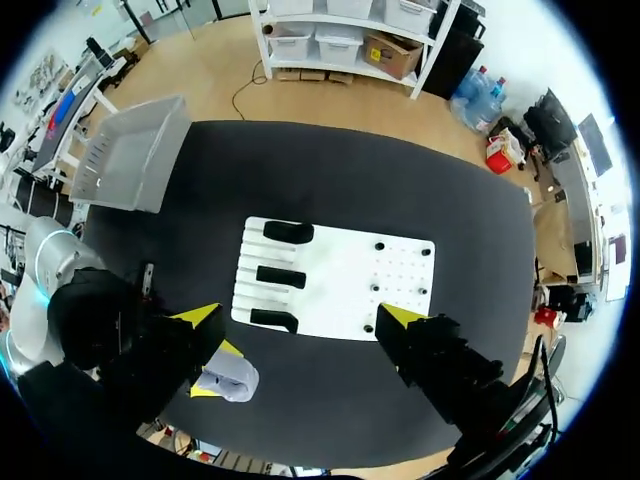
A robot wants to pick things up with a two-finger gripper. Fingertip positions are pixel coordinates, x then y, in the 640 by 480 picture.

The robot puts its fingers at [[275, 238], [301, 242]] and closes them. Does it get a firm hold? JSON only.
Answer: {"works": false, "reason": "too_narrow"}

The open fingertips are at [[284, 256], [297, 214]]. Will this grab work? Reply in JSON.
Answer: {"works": true}

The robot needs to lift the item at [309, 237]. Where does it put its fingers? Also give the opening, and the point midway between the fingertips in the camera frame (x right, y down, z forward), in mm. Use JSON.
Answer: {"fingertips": [[286, 251], [292, 218]], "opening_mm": 47, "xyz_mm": [-26, 2, 294]}

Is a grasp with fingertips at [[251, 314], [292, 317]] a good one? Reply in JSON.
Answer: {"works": false, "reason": "finger_hits_object"}

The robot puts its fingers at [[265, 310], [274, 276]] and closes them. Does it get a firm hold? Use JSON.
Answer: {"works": false, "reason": "finger_hits_object"}

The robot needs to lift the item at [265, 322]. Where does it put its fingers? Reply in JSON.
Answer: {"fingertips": [[274, 331], [278, 302]]}

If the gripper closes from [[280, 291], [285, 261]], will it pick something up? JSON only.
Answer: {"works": true}

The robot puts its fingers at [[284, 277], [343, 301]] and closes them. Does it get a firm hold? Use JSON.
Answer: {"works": false, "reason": "finger_hits_object"}

